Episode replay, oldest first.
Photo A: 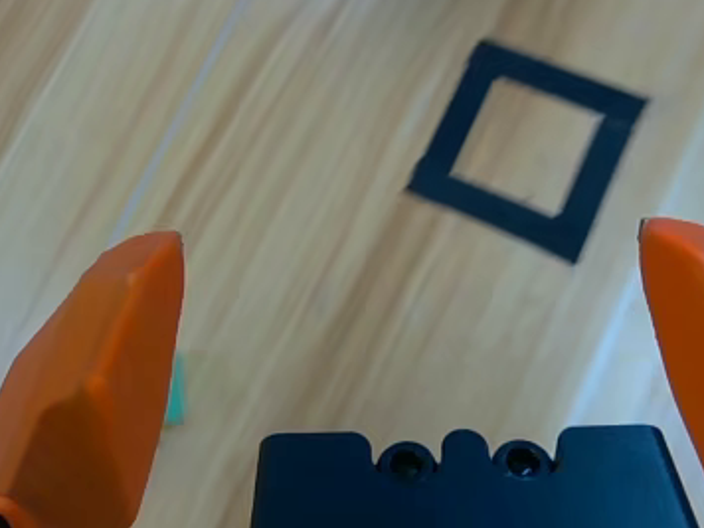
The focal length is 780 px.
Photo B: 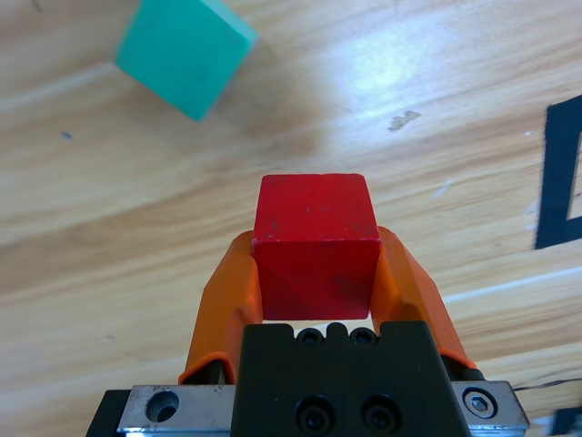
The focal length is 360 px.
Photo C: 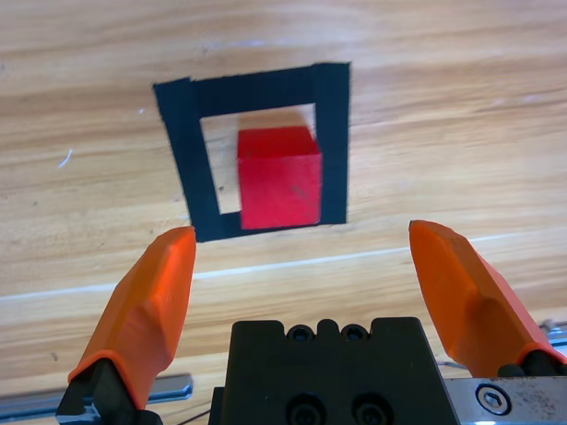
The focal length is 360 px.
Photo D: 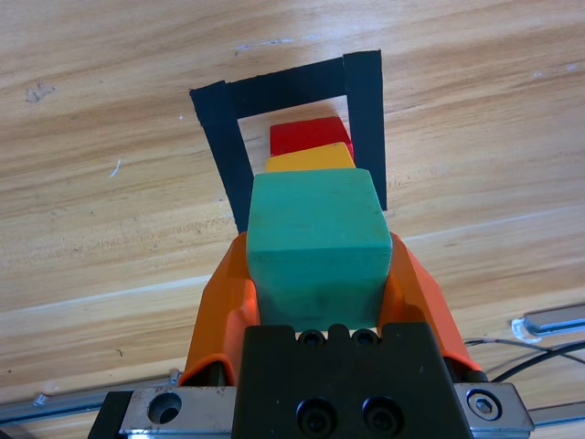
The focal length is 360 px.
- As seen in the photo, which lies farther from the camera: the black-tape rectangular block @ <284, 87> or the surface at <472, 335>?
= surface at <472, 335>
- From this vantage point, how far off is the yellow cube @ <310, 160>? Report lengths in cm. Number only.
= 16.2
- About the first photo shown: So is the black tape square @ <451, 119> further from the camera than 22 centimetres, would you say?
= yes
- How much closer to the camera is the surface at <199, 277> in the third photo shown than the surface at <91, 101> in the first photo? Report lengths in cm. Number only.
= 24.6
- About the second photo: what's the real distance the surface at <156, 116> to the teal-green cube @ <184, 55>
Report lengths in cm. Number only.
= 6.2
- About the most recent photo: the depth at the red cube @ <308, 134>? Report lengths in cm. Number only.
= 18.9
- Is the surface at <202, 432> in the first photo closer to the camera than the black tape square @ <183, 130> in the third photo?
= no
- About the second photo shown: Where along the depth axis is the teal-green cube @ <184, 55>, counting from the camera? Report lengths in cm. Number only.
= 13.8
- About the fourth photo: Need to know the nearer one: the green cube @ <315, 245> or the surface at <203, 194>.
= green cube @ <315, 245>
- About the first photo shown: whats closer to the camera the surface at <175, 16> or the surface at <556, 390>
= surface at <556, 390>
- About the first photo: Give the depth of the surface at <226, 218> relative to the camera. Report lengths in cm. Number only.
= 46.6
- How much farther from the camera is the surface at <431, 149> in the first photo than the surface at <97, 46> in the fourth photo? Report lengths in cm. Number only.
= 26.5
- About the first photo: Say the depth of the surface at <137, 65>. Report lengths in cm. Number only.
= 50.1
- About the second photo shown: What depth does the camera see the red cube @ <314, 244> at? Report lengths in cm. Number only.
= 11.1
